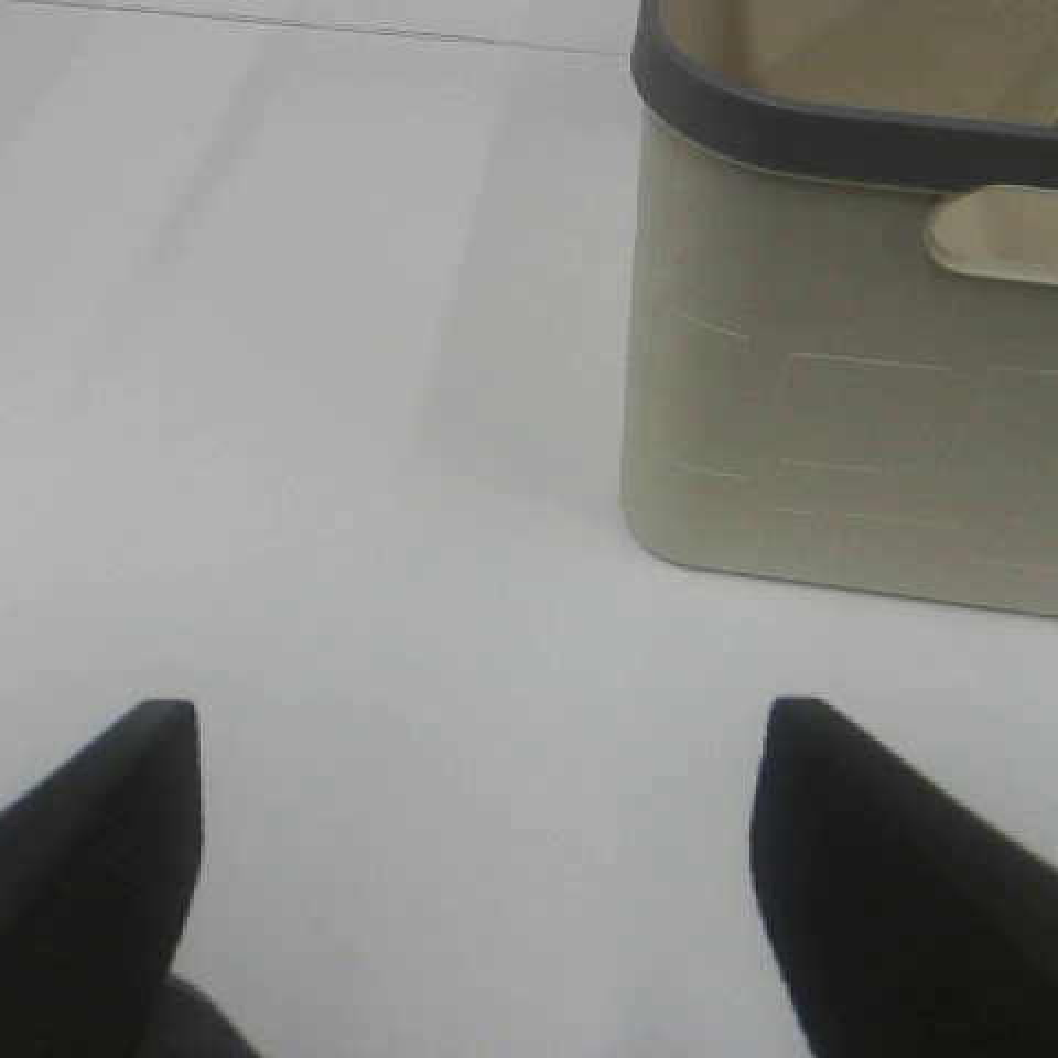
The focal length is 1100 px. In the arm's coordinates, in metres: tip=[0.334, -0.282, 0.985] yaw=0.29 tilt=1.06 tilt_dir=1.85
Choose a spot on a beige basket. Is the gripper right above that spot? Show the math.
Beige basket: pixel (895, 397)
Spot straight below the gripper: below the picture
Gap right in the picture: about 0.134 m
Gap up in the picture: about 0.181 m
Picture right, in the arm's axes = (cos(yaw), sin(yaw)) = (cos(0.29), sin(0.29)) = (0.958, 0.286)
Picture up, in the arm's axes = (-sin(yaw), cos(yaw)) = (-0.286, 0.958)
Move = gap right * picture right + gap up * picture up = 0.134 * (0.958, 0.286) + 0.181 * (-0.286, 0.958) = (0.077, 0.212) m
New position = tip + move = (0.334, -0.282) + (0.077, 0.212) = (0.411, -0.070) m
Length of the move = sqrt(0.077^2 + 0.212^2) = 0.226 m
Lined up (within 0.02 m)? 0.226 >= 0.02, so no
